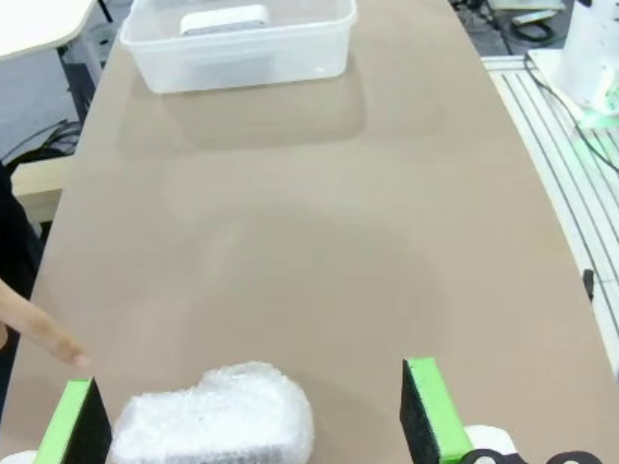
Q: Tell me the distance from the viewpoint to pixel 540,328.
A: Roughly 19.7 inches from the viewpoint.
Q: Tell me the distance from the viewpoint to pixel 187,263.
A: Roughly 22.5 inches from the viewpoint.
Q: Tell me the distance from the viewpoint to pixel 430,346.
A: Roughly 19.5 inches from the viewpoint.
